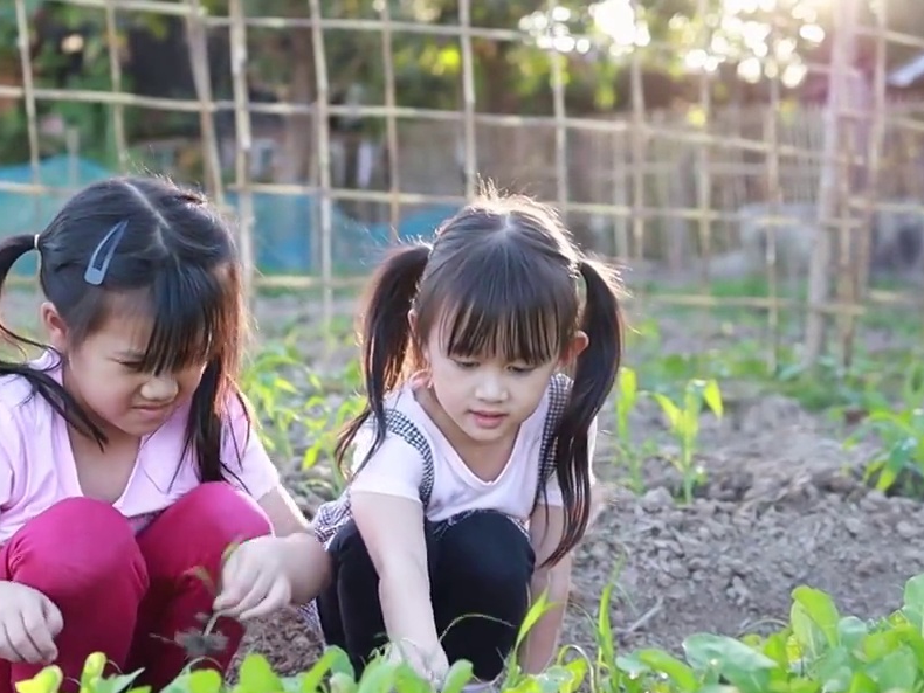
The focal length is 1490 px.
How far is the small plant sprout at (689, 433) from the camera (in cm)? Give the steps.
Endpoints: (668, 396), (687, 502)
True size ≈ 23.9 cm
Apparent size = sqrt((687 - 668)^2 + (502 - 396)^2) = 108 px
Depth = focal length * true size / apparent size = 1490 * 23.9 / 108 = 329.7 cm
